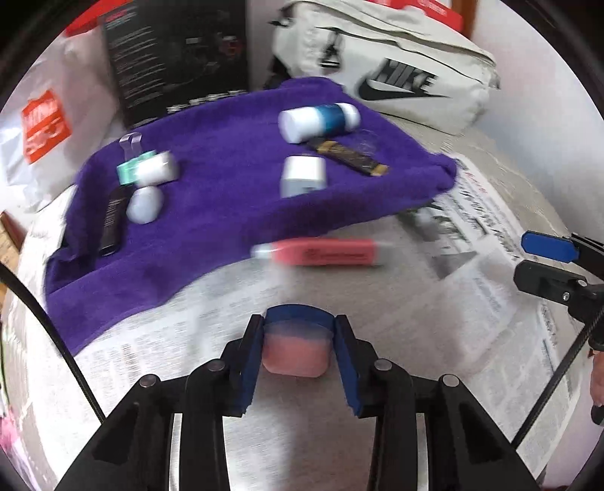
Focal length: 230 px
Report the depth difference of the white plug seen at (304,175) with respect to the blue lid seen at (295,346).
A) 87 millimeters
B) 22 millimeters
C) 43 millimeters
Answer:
C
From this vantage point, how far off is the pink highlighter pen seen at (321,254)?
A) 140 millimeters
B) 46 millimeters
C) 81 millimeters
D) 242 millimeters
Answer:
A
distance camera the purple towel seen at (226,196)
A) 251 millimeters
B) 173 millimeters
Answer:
B
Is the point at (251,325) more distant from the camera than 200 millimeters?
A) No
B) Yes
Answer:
A
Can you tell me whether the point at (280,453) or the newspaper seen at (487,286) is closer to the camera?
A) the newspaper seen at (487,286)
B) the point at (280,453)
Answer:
B
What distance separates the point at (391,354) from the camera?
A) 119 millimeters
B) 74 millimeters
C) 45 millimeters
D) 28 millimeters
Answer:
A
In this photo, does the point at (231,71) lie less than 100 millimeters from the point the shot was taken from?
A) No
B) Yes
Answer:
A
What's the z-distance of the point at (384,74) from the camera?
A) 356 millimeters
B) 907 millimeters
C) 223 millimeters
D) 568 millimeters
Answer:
C
